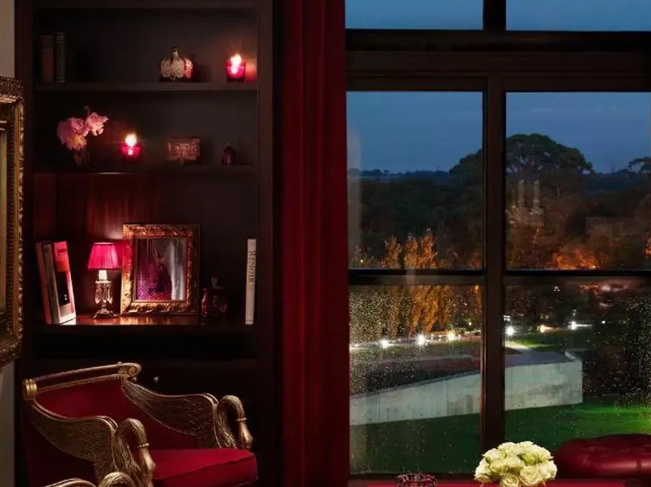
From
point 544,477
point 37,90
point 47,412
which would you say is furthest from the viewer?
point 37,90

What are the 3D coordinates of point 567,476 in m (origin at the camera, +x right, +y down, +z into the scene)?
(0.99, 0.95, 5.64)

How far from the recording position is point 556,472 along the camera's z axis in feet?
15.0

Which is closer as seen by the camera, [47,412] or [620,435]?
[47,412]

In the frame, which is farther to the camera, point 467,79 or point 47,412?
point 467,79

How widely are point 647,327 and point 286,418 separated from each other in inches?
71.2

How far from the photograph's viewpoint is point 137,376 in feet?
18.4

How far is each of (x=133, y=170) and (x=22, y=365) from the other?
3.06ft

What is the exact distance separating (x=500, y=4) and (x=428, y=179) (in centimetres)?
88

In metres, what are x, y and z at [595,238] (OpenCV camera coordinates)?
(1.30, -0.02, 6.74)

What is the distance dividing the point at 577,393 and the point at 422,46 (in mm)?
1828

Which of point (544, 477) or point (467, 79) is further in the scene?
point (467, 79)

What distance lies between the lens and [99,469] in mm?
4950

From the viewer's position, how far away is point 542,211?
6724mm

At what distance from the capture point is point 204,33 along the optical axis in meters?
6.30

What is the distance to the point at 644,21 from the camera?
22.0 ft

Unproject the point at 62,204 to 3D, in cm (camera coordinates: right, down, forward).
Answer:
(-116, -17, 632)

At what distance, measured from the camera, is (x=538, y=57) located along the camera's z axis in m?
6.61

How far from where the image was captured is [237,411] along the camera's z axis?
547 cm

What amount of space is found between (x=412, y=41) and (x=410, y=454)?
198 cm

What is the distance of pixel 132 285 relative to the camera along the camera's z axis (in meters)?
6.15

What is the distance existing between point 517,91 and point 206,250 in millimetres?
1662

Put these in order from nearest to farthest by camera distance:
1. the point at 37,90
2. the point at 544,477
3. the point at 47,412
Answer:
1. the point at 544,477
2. the point at 47,412
3. the point at 37,90
